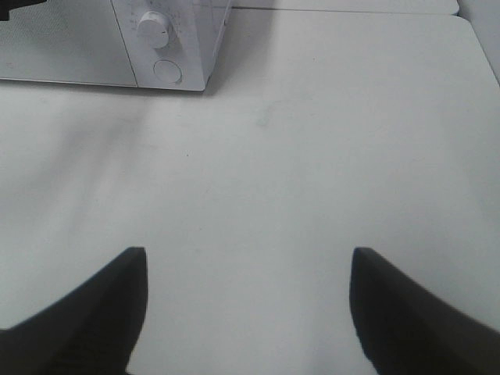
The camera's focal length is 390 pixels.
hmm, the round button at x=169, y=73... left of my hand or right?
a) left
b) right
a

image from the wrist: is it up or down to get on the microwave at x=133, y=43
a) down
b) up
b

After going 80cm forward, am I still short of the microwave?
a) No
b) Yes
a

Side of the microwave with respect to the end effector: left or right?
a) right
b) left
b

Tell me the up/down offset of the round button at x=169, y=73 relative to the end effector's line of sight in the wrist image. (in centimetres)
up: 1cm

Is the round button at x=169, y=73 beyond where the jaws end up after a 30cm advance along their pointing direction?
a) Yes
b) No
a

